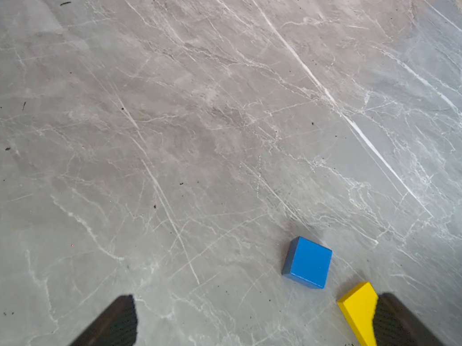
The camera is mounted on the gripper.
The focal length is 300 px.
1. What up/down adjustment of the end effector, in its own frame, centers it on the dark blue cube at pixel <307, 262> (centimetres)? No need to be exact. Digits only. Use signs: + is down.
10
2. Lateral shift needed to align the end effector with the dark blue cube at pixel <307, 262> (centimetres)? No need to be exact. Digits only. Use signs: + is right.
4
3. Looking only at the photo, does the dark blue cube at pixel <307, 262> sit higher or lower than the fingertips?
higher
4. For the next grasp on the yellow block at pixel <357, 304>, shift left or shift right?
right
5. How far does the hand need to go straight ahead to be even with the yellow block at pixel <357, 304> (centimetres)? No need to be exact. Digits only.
10
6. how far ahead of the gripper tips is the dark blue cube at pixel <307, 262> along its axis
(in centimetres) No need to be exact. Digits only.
11
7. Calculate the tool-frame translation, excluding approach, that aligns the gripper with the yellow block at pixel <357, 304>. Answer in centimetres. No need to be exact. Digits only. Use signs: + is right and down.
9, 14
